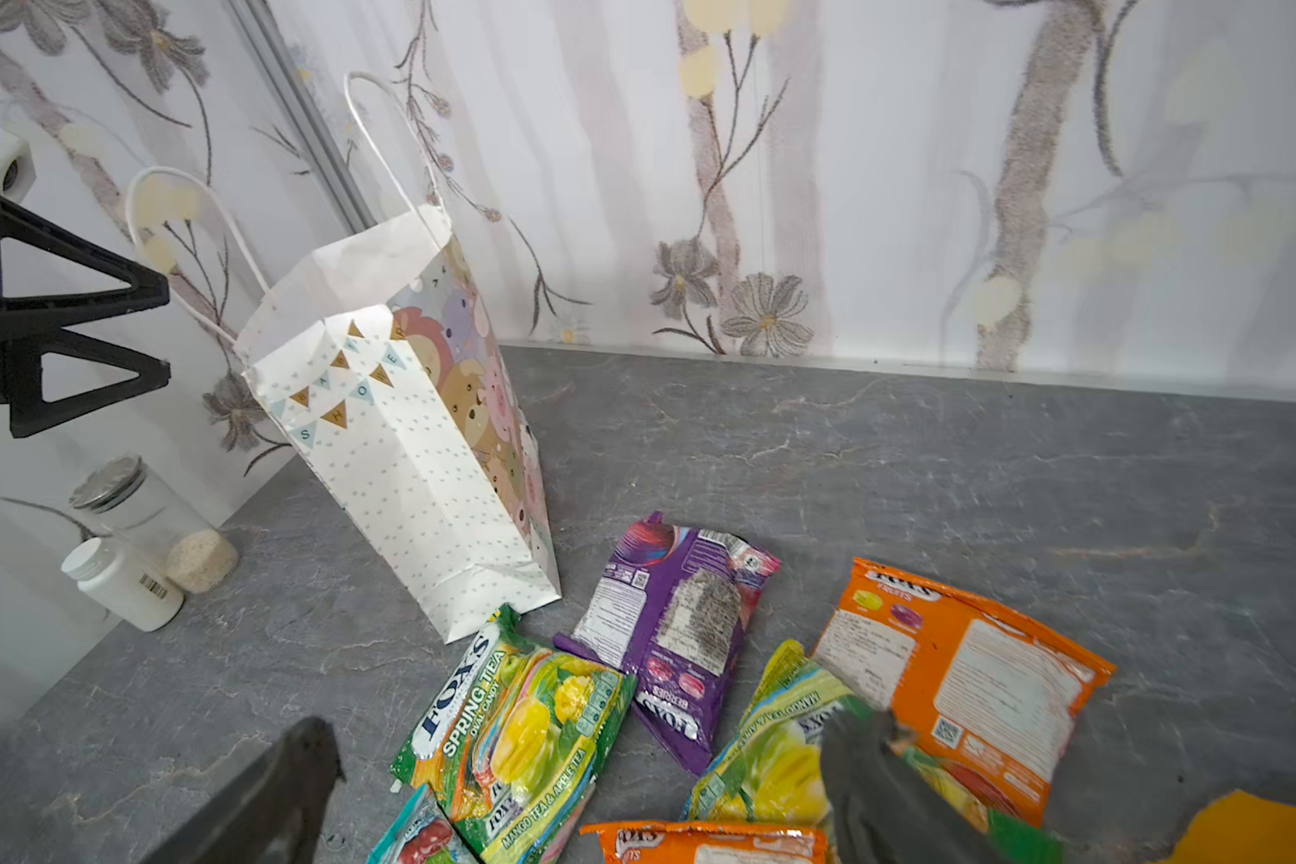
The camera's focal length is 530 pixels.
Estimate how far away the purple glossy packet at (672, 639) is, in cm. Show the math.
Actual span: about 11.1 cm
Edges: (587, 609), (733, 661)
Span in the image = sqrt((733 - 587)^2 + (661 - 609)^2) = 155 px
Distance = focal length * actual span / span in the image = 530 * 11.1 / 155 = 38.0 cm
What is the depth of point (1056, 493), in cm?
39.3
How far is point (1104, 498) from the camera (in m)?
0.380
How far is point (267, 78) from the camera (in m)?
0.698
